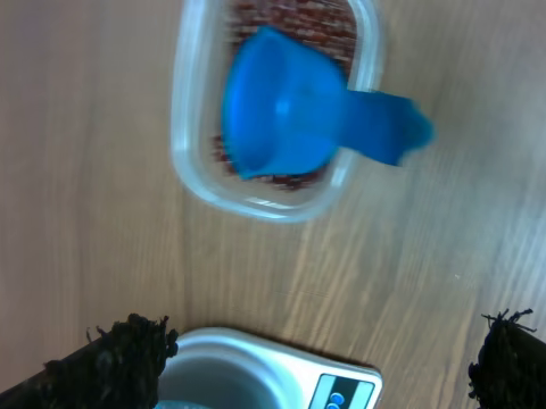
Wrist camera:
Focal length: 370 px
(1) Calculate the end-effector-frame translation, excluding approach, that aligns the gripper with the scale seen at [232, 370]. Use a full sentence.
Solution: The horizontal and vertical correction to target the scale is 8.3 centimeters to the left and 19.6 centimeters down.
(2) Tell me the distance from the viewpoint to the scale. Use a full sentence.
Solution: From where the picture was taken, the scale is about 32.0 centimeters away.
